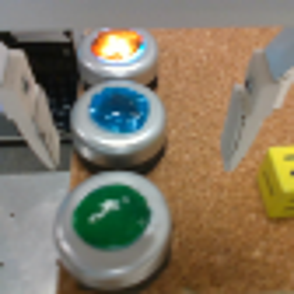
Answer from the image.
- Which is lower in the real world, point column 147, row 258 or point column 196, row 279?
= point column 196, row 279
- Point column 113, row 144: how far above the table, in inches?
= 1.4
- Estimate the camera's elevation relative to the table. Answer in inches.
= 9.0
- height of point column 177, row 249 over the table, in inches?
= 0.0
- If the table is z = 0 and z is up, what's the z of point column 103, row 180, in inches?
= 1.3
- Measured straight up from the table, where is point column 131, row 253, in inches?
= 1.3
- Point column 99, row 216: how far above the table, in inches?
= 1.9
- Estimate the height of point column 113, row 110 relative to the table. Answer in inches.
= 1.8
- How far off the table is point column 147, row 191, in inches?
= 1.3
